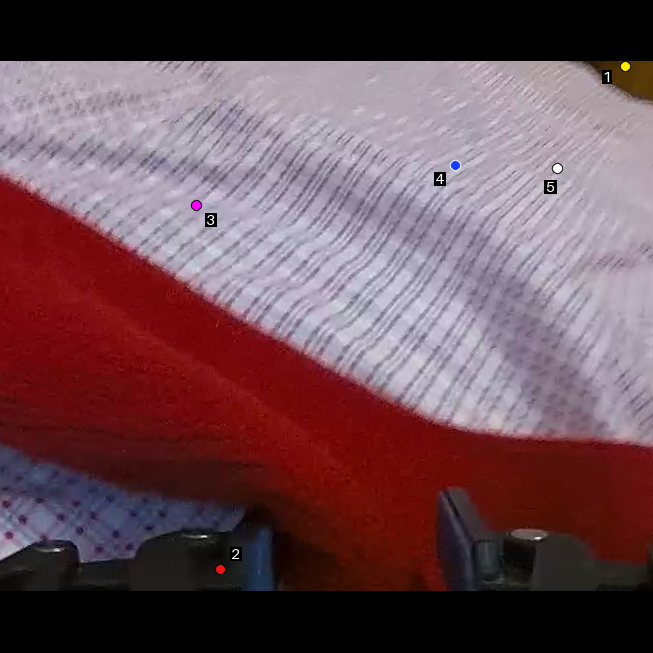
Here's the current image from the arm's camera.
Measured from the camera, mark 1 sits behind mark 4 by 207 cm.
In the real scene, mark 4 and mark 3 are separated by 23 cm, point to point.
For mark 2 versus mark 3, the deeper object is mark 3.
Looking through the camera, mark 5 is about 55 cm away.
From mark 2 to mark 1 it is 299 cm.
